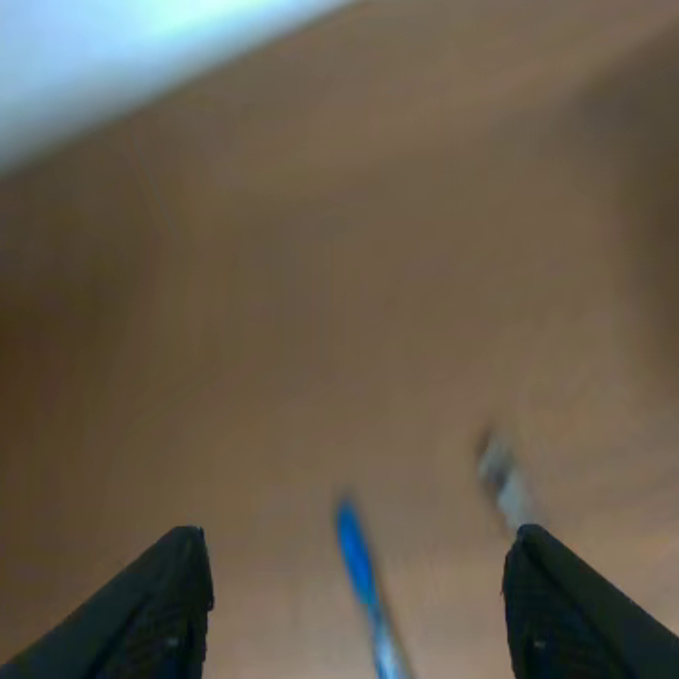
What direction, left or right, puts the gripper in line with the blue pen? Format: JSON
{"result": "right"}
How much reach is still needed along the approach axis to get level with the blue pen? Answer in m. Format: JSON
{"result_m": 0.181}
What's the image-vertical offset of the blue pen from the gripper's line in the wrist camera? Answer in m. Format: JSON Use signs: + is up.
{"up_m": -0.263}
